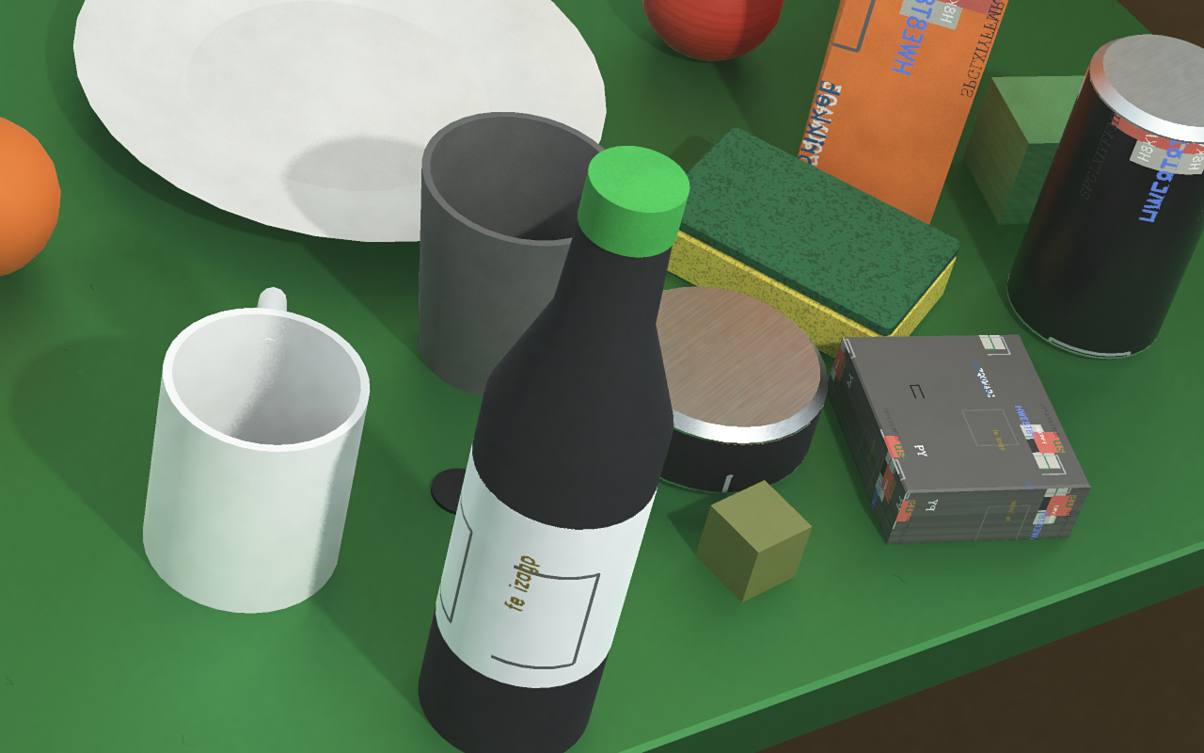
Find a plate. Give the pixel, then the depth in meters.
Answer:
[323,96], 1.204 meters

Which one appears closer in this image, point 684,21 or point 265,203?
point 265,203

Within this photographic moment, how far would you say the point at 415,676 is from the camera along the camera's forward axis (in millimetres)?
988

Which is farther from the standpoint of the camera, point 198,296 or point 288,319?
point 198,296

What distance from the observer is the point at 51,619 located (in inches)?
38.38

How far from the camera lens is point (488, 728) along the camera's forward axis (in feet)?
3.13

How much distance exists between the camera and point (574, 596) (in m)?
0.91

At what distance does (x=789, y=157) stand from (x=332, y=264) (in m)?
0.20

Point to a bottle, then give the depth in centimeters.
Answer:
[560, 480], 87.7 centimeters

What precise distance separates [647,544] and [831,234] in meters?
0.18

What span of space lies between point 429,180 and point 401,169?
5.29 inches

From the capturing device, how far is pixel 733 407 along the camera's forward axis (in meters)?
1.07

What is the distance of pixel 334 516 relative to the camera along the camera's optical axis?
985 mm

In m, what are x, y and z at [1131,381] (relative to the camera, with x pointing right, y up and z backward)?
(0.215, -0.002, -1.176)

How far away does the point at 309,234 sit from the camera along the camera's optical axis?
1.12m

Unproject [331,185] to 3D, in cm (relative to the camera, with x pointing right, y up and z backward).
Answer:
(-10.9, 7.7, -116.3)

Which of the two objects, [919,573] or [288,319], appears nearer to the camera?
[288,319]

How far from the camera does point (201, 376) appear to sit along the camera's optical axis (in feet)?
3.27

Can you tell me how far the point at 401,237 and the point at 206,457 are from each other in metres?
0.20
